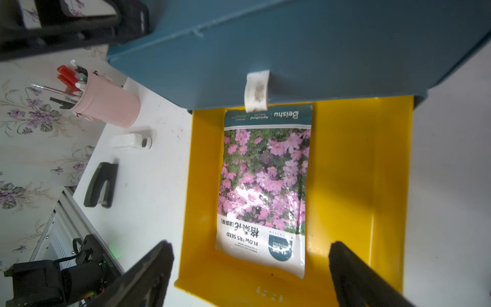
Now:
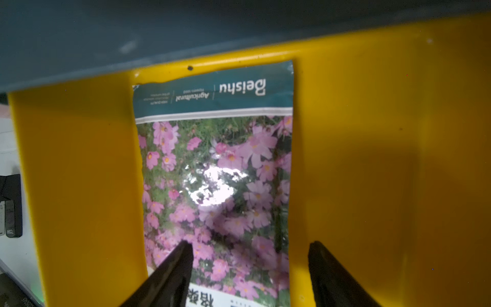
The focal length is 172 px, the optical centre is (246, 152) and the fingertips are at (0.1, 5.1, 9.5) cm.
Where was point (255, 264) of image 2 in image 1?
[285, 208]
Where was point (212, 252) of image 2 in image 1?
[261, 201]
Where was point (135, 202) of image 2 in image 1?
[216, 175]
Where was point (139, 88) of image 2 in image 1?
[228, 112]
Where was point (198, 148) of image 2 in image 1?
[260, 142]
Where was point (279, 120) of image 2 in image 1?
[304, 130]
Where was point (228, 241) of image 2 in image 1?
[271, 195]
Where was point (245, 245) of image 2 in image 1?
[281, 196]
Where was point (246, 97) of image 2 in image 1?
[287, 119]
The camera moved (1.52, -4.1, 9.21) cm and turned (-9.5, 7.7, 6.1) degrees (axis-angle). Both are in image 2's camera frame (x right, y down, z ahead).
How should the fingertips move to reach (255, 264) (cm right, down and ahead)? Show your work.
Same point in image 1: (285, 208)
Lens distortion: small
Without the rotation = (285, 208) rotated by (9.5, -7.7, -6.1) degrees = (264, 174)
Parallax in y = 174 - 264 = -90 px
Pixels from centre = 174 - 152 = 22 px
Depth = (focal length * move down - pixels from centre * move ahead) / parallax = (172 * (-4.1) - 22 * 9.21) / (-90) = (-705.2 - 202.62) / (-90) = -907.82 / (-90) = 10.1 cm
Right of the camera: about 0.5 cm
Down from the camera: about 6.1 cm
From the fingertips = (right, down, depth) - fingertips = (0.5, 6.1, 10.1) - (0.1, 5.1, 9.5) = (0.4, 1.0, 0.6) cm
Between the fingers? maybe
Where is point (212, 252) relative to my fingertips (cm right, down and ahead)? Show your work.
Same point in image 1: (261, 201)
Lens distortion: small
Without the rotation = (261, 201) rotated by (9.5, -7.7, -6.1) degrees = (241, 171)
Parallax in y = 171 - 252 = -81 px
Pixels from centre = 171 - 152 = 19 px
Depth = (focal length * move down - pixels from centre * move ahead) / parallax = (172 * (-4.1) - 19 * 9.21) / (-81) = (-705.2 - 174.99) / (-81) = -880.19 / (-81) = 10.9 cm
Right of the camera: about -2.1 cm
Down from the camera: about 5.9 cm
From the fingertips = (right, down, depth) - fingertips = (-2.1, 5.9, 10.9) - (0.1, 5.1, 9.5) = (-2.2, 0.8, 1.4) cm
Between the fingers? maybe
